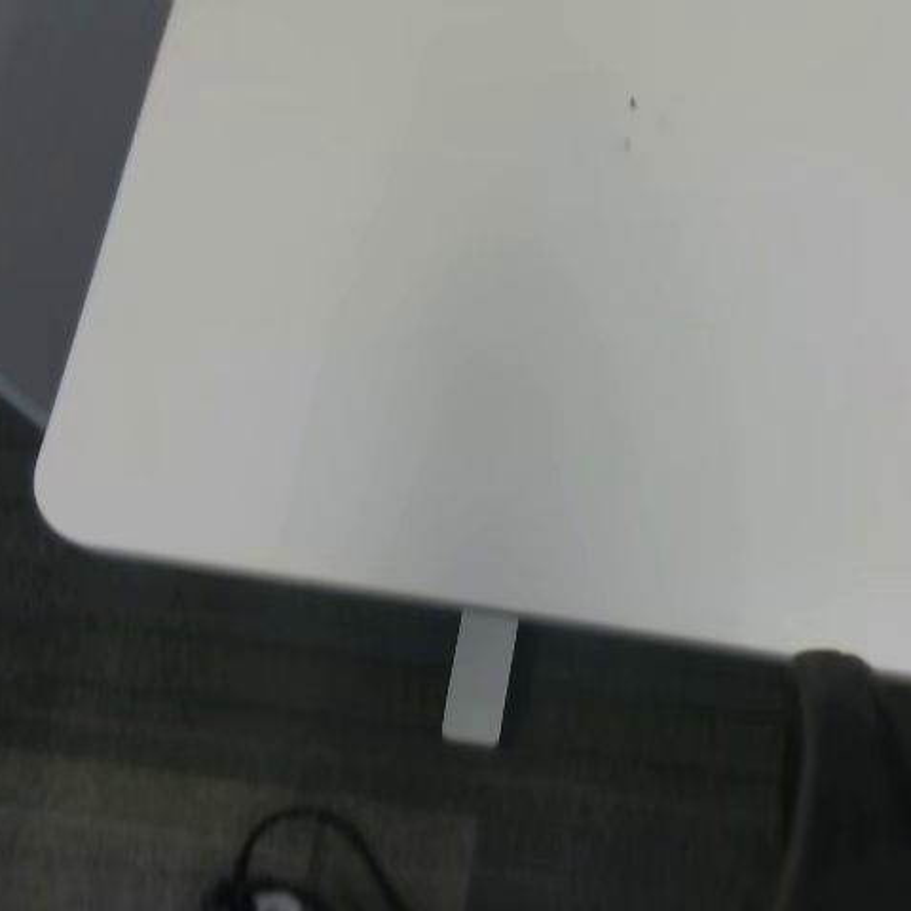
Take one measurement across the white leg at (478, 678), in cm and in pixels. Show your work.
Physical size ≈ 6.1 cm
Endpoints: (452, 674), (508, 684)
Size in the image = √((508 − 452)² + (684 − 674)²) = 57 px
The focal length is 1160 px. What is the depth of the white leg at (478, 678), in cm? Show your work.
Distance = focal length × physical size ÷ size in the image = 1160 × 6.1 ÷ 57 = 124.1 cm
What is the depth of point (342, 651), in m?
1.278
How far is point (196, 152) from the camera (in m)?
0.526
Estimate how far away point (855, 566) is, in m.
0.466
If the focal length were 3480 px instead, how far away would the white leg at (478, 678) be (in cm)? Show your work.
Distance = focal length × physical size ÷ size in the image = 3480 × 6.1 ÷ 57 = 372.4 cm
